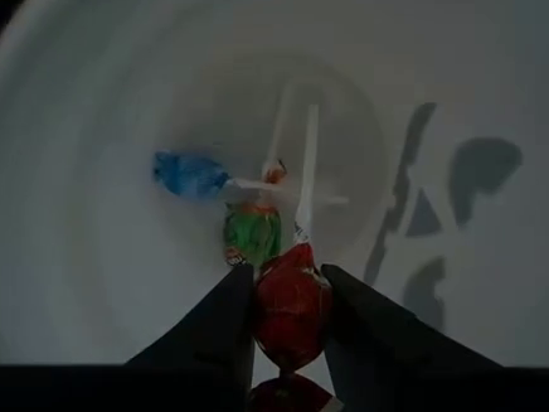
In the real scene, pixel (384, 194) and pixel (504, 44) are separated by 84 mm, point to point.
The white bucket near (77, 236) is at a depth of 196 mm.
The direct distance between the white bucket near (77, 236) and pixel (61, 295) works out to 32 mm.
